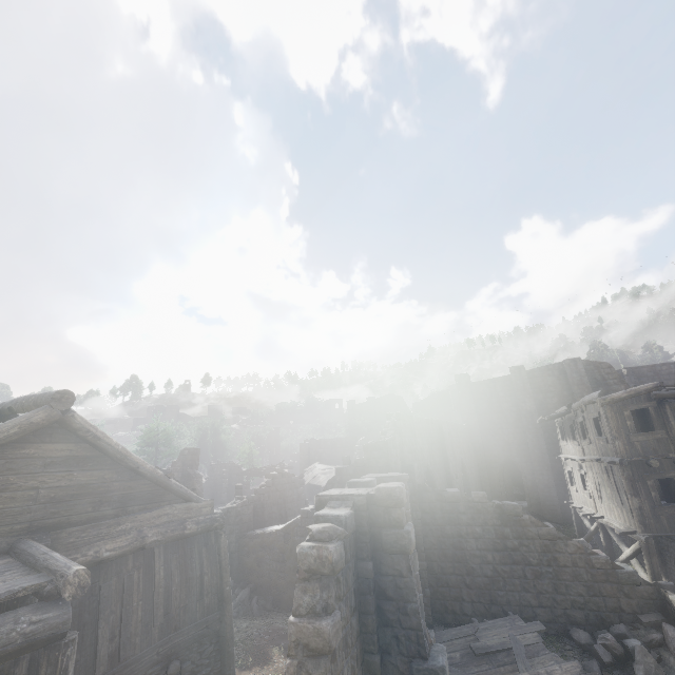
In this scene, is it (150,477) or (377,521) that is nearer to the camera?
(377,521)

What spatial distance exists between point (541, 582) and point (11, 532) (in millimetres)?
17408

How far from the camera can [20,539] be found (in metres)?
6.48

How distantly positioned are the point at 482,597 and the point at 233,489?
116 feet

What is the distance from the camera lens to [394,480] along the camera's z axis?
11.9m

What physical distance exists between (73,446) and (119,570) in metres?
3.04

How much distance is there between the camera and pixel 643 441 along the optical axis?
1454 cm

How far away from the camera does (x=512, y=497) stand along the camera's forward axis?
30047 mm

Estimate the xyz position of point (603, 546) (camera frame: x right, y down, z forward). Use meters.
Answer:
(13.66, 10.74, 17.31)

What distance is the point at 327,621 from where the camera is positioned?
222 inches

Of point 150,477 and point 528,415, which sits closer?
point 150,477

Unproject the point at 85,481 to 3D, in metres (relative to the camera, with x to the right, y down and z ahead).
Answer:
(-5.72, 3.27, 7.67)

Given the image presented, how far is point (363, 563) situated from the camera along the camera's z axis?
24.8 ft

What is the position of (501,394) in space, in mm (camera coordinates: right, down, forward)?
(15284, 5357, 31453)

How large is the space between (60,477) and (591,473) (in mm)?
22445

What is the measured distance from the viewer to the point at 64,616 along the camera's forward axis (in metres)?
5.14

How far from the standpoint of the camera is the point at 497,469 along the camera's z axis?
98.8 feet

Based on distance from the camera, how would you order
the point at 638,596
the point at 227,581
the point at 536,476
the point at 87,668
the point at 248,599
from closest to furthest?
the point at 87,668
the point at 227,581
the point at 638,596
the point at 248,599
the point at 536,476

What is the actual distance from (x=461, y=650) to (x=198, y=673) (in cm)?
834

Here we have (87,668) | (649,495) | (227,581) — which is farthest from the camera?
(649,495)

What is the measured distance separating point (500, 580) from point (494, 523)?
2.12m

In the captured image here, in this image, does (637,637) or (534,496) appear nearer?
(637,637)

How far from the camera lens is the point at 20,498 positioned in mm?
6715
